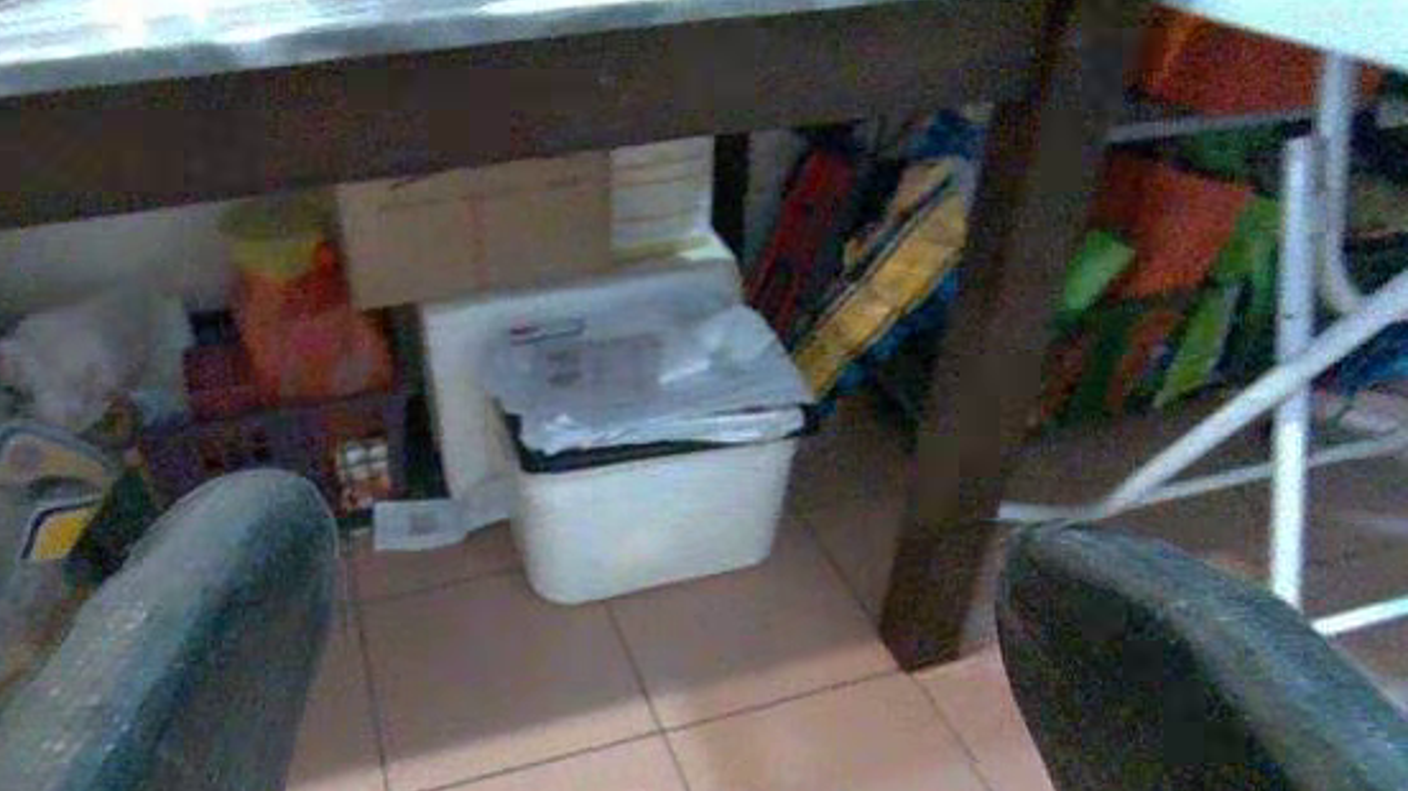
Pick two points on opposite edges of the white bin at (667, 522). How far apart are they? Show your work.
Actual size ~ 29.9 cm
Edges: (513, 528), (778, 518)
Apparent size = sqrt((778 - 513)**2 + (528 - 518)**2) = 265 px
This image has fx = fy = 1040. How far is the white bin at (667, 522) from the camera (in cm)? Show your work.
Distance from the camera = focal length * actual size / apparent size = 1040 * 29.9 / 265 = 117.3 cm
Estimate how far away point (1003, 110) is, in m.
0.761
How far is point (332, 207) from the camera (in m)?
1.106
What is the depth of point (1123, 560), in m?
0.085
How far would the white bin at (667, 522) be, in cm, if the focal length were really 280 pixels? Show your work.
Distance from the camera = focal length * actual size / apparent size = 280 * 29.9 / 265 = 31.6 cm
